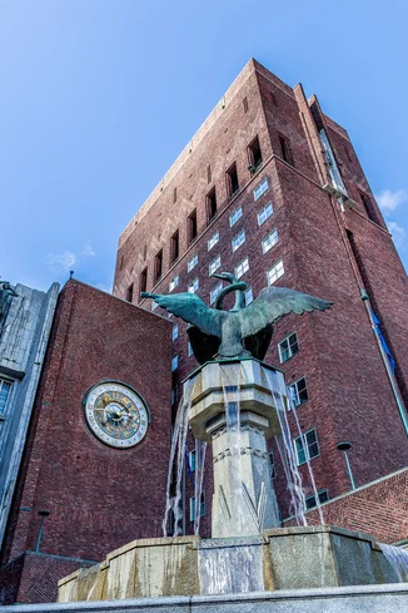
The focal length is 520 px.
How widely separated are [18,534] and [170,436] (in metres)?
10.7

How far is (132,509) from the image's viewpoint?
988 inches

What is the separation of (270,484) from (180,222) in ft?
138

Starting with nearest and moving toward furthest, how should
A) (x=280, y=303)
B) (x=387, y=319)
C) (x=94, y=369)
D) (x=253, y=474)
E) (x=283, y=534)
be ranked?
(x=283, y=534)
(x=253, y=474)
(x=280, y=303)
(x=94, y=369)
(x=387, y=319)

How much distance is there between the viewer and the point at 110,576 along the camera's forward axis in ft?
23.6

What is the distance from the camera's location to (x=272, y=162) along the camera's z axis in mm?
39169

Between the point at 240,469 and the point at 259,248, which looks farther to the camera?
the point at 259,248

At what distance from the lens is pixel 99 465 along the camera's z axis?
25.3 meters

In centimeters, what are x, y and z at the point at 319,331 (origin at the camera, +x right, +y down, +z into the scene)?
(614, 133, 2765)

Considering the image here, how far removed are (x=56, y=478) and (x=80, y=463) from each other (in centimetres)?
154

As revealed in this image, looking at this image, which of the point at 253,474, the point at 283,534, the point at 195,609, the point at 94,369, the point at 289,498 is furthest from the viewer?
the point at 94,369

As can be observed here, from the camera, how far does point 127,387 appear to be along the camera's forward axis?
2936cm

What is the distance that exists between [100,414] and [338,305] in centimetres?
1517

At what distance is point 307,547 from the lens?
6.40 m

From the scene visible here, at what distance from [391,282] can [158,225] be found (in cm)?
2538

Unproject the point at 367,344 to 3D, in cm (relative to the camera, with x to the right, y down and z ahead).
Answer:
(943, 217, 3016)

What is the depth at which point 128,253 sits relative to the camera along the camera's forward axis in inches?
2285

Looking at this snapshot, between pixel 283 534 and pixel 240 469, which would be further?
pixel 240 469

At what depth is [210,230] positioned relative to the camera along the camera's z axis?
143ft

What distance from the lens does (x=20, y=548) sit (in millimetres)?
20586

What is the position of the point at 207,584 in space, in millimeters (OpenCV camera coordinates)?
(40, 3489, 6432)

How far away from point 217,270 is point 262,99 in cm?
1714
